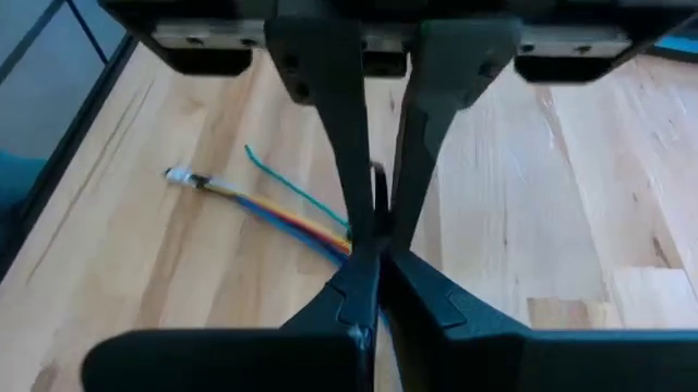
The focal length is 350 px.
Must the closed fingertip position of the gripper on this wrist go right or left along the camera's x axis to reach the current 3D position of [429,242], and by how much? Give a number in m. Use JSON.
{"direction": "right", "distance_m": 0.037}

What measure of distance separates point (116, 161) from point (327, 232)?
0.567 ft

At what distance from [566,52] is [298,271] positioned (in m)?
0.167

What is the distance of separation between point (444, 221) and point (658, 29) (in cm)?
13.3

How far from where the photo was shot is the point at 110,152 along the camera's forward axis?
0.872ft

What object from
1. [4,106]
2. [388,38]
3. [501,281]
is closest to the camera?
[388,38]

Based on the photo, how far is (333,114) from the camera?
11.0cm

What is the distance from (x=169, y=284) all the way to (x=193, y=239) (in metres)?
0.031

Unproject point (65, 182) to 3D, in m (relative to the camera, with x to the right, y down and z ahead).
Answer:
(-0.207, -0.011, 0.254)

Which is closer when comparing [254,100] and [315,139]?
[315,139]

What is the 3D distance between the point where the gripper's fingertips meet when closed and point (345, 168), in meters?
0.030

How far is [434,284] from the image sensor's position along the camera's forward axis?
0.240 feet

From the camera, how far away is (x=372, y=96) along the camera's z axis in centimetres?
27.5

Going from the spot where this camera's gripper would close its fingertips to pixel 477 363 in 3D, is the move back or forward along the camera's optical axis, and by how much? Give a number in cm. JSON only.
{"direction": "back", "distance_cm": 6.4}

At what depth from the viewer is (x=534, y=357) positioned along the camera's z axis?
3.5 cm

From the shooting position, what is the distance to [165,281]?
0.211 meters

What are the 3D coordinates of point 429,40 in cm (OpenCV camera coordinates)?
(2.3, -4.5, 10.2)

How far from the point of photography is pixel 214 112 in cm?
27.9

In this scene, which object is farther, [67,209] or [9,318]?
[67,209]

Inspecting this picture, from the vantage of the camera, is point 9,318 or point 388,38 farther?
point 9,318

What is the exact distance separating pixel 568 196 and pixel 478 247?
6.9cm

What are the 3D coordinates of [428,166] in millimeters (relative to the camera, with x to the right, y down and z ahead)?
(25, -10, 115)

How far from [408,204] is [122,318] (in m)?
0.185

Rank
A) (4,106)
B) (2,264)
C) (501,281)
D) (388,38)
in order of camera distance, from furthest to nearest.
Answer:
(4,106) > (2,264) > (501,281) > (388,38)

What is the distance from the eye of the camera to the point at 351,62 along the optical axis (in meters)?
0.104

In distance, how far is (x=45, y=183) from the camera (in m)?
0.255

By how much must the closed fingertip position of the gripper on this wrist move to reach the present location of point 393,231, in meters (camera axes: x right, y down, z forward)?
(0.004, -0.007, 0.010)
